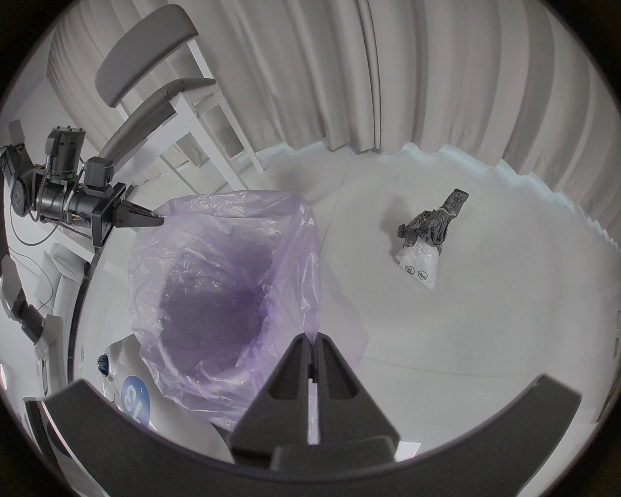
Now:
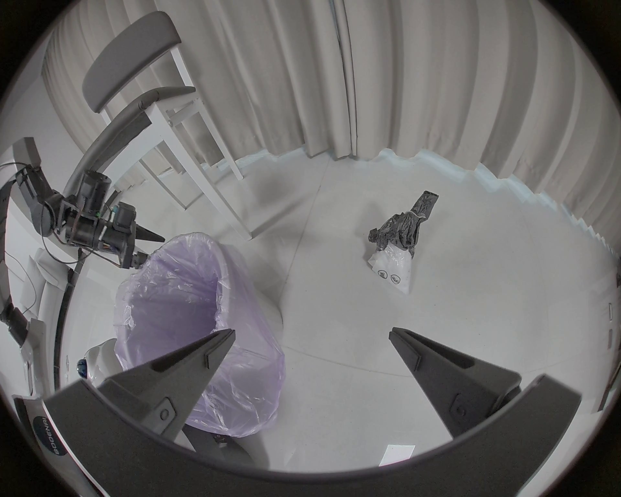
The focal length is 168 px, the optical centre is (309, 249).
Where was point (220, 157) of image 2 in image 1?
[240, 149]
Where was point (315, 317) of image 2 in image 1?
[342, 312]
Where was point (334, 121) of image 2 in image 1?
[358, 114]
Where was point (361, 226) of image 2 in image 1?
[386, 221]
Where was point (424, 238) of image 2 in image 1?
[449, 235]
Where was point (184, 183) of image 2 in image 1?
[202, 176]
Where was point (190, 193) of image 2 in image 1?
[209, 185]
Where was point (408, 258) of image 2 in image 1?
[435, 255]
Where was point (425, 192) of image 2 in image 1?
[456, 190]
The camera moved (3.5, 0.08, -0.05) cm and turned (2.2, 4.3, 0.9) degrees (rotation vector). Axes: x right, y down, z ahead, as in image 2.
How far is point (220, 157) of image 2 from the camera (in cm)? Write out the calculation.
In image 1: (240, 149)
Lens distortion: too large to triangulate
Depth ≈ 81.6 cm
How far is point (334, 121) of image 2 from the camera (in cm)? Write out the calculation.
In image 1: (358, 114)
Lens distortion: too large to triangulate
Depth ≈ 47.4 cm
